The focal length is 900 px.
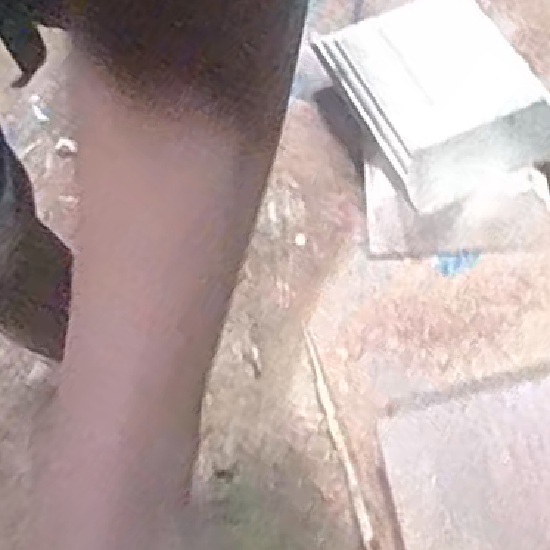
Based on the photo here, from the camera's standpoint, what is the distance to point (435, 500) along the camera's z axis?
0.448 meters

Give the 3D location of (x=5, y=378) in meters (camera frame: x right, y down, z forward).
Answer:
(-0.351, 0.131, 1.264)

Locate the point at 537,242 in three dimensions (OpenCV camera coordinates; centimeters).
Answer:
(15.8, -1.9, 52.7)

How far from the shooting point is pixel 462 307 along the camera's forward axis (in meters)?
0.520

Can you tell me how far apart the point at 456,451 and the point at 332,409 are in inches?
2.93

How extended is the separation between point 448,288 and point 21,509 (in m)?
0.829

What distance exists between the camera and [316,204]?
1.847 ft

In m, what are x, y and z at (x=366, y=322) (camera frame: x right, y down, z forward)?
(0.054, 0.027, 0.523)

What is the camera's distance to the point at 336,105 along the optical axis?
0.606 m

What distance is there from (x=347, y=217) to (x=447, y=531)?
19.9cm

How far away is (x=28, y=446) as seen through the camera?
3.993 feet

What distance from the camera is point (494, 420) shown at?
1.509 ft

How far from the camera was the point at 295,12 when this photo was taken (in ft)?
1.036

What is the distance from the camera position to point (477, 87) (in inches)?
20.92

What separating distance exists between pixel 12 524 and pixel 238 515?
79.0cm

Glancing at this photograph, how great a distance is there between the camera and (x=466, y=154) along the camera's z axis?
0.513 metres
